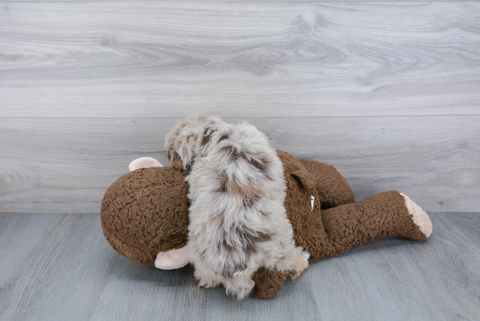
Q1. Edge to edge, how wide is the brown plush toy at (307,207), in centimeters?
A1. 24.6

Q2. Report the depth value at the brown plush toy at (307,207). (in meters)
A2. 0.806

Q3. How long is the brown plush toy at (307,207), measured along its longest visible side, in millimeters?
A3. 560

